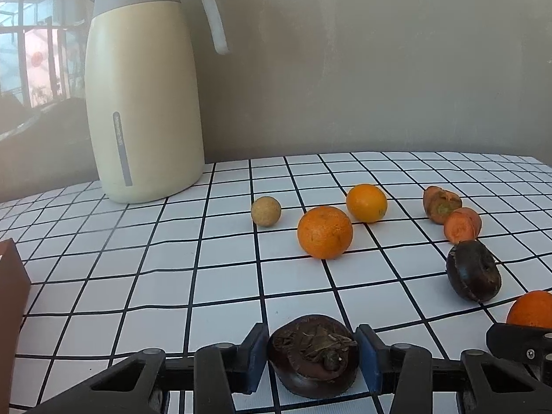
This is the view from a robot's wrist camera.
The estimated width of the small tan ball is 2.5 cm.
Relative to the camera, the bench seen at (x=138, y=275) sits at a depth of 22.1 cm.
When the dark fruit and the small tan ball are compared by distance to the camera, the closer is the dark fruit.
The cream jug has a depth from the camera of 26.1 cm.
